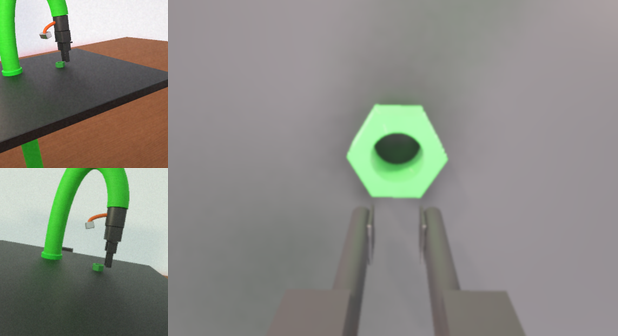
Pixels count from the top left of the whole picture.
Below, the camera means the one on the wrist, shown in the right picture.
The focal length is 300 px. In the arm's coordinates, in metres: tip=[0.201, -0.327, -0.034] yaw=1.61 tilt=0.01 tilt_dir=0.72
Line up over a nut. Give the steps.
Nut: pixel (403, 174)
Spot straight below the gripper: (396, 203)
Gap right in the image ≈ 0.003 m
Gap up in the image ≈ 0.024 m
Image right, in the arm's axes = (cos(yaw), sin(yaw)) = (cos(1.61), sin(1.61)) = (-0.039, 0.999)
Image up, in the arm's axes = (-sin(yaw), cos(yaw)) = (-0.999, -0.039)
Move = gap right × image right + gap up × image up = 0.003 × (-0.039, 0.999) + 0.024 × (-0.999, -0.039) = (-0.024, 0.002) m
Target = tip + move = (0.201, -0.327) + (-0.024, 0.002) = (0.177, -0.325) m
Length of the move = √((-0.024)² + 0.002²) = 0.024 m
Lined up already (within 0.02 m)? 0.024 ≥ 0.02, so no
